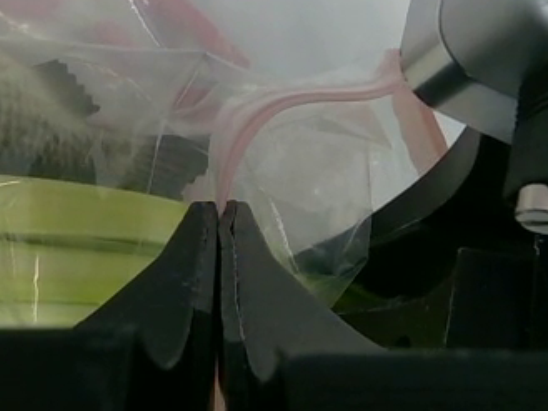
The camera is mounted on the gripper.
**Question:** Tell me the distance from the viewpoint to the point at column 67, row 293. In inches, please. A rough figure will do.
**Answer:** 9 in.

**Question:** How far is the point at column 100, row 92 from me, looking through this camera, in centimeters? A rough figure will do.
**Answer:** 24 cm.

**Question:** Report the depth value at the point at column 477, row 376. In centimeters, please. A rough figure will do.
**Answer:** 3 cm.

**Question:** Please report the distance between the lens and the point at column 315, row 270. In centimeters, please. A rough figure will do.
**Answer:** 20 cm.

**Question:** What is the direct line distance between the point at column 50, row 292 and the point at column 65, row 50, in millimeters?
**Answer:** 90 mm.

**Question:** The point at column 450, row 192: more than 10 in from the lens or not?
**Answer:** No.

